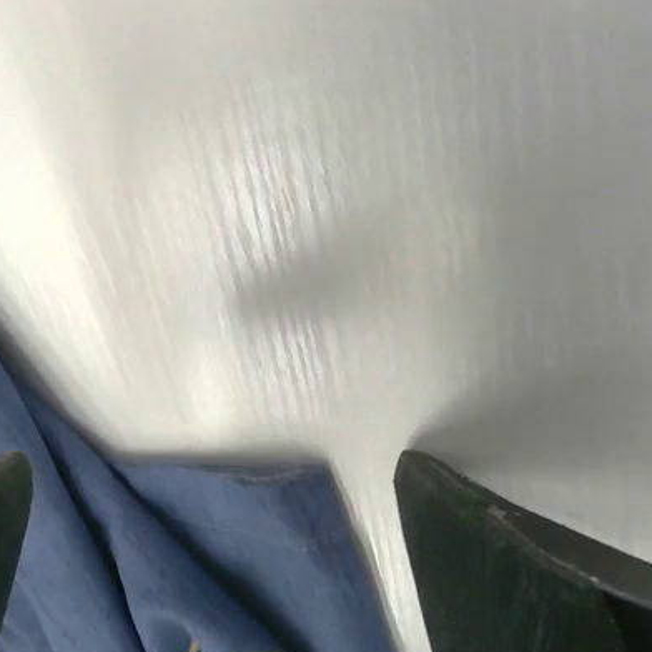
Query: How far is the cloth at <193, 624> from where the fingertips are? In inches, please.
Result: 3.2 in
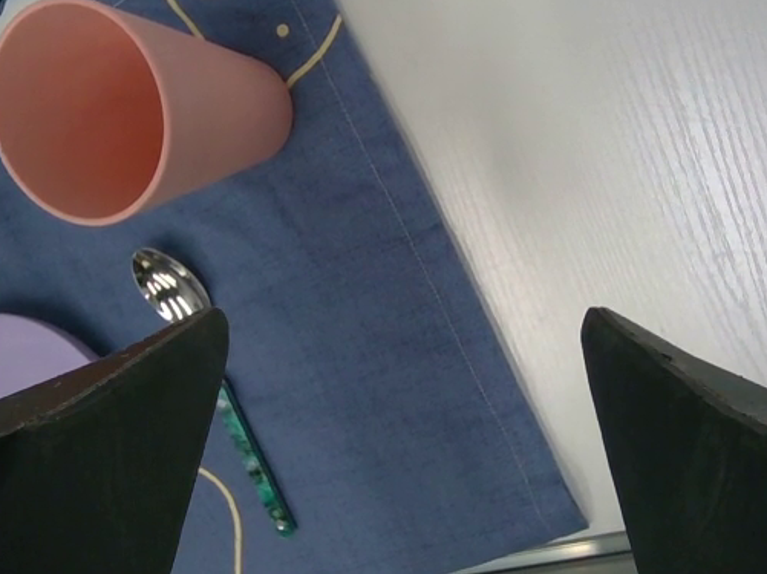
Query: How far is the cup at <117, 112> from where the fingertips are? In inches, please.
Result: 8.7 in
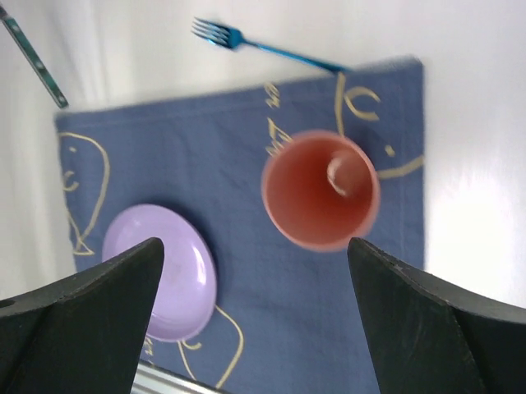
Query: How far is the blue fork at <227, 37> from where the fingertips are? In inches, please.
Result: 12.5 in
